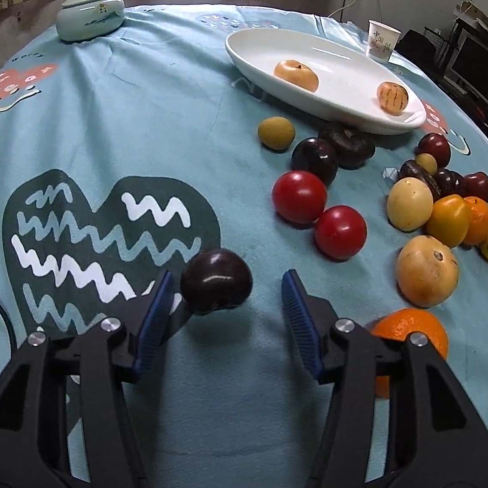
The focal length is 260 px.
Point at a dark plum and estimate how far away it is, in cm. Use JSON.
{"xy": [216, 281], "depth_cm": 10.0}
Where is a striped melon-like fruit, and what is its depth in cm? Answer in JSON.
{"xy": [392, 96], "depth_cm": 23.9}
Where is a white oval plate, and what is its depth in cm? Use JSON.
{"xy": [329, 89], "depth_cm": 26.8}
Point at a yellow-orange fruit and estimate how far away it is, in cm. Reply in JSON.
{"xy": [296, 74], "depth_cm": 21.1}
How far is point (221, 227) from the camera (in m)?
0.15
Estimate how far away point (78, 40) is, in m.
0.34
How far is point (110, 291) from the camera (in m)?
0.12
